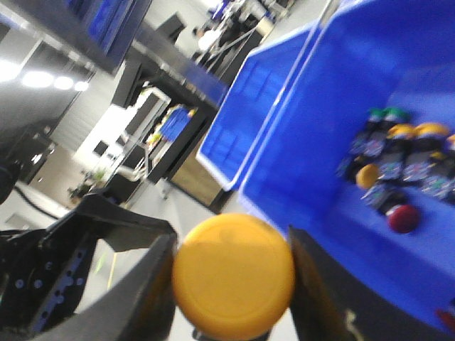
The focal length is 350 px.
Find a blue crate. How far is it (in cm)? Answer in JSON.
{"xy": [228, 149], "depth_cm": 101.8}
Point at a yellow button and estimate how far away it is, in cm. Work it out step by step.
Location: (232, 271)
Edge pixels: (173, 277), (293, 277)
Span in the image = 293 − 173 = 120 px
Actual span ≈ 3.5 cm
Depth = focal length × actual span / span in the image = 350 × 3.5 / 120 = 10.2 cm
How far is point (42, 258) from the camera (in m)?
0.24
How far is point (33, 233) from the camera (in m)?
0.25
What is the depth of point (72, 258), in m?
0.25
